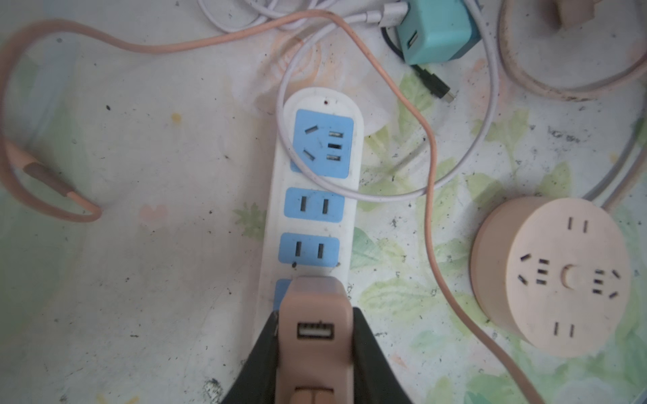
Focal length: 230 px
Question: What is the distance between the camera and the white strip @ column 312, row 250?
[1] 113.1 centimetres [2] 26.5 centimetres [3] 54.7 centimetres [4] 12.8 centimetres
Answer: 4

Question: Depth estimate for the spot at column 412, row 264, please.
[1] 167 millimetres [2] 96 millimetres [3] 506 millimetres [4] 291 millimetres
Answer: 1

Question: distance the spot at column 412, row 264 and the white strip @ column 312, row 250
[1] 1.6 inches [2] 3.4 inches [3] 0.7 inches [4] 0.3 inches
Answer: 2

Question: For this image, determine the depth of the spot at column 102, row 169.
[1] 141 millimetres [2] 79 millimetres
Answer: 1

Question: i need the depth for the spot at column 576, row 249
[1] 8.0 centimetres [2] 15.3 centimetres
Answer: 2

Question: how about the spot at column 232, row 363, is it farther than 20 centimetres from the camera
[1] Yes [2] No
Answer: 2

